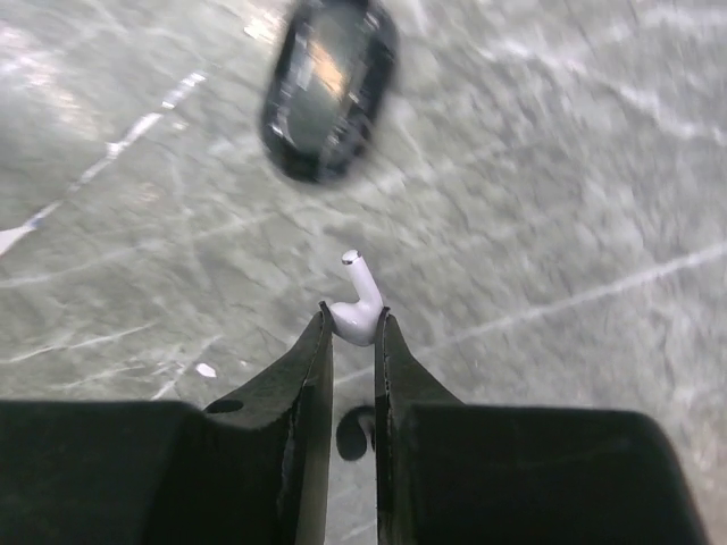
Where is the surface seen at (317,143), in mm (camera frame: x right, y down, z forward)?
(-18, -42, 148)

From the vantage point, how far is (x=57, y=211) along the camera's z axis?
0.163 meters

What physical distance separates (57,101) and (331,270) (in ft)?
0.377

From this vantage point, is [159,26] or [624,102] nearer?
[159,26]

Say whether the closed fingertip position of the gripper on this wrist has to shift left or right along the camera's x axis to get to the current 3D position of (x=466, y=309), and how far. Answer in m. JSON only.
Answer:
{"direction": "right", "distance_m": 0.046}

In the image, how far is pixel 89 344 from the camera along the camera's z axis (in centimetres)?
17.5

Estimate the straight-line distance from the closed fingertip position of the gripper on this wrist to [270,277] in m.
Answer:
0.049

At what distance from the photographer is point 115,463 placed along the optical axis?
1.22 inches

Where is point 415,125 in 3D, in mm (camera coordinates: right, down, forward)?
(17, -57, 175)

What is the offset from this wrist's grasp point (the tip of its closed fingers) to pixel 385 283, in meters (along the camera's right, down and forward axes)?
(0.011, -0.013, 0.038)

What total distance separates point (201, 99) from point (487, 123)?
0.361 ft

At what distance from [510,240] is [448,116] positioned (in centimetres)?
5.8

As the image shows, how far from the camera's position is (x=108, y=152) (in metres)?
0.162

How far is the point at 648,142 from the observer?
0.624 feet

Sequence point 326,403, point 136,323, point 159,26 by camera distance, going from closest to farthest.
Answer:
point 326,403 < point 159,26 < point 136,323

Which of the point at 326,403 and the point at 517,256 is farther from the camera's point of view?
the point at 517,256

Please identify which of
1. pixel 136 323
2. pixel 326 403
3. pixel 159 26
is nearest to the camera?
pixel 326 403

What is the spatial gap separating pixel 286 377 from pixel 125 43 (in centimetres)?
13.8

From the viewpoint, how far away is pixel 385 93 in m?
0.171

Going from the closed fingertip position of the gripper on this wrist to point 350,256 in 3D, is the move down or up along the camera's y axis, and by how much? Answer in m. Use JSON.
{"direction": "up", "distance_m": 0.024}

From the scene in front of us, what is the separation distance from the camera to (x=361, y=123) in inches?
5.92

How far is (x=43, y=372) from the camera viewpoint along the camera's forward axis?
175 millimetres

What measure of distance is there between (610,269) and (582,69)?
3.42 inches

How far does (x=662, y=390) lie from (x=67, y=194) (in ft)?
0.909

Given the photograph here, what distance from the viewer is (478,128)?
0.179 m

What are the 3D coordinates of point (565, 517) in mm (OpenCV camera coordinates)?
(13, 16, 29)

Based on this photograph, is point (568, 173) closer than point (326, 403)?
No
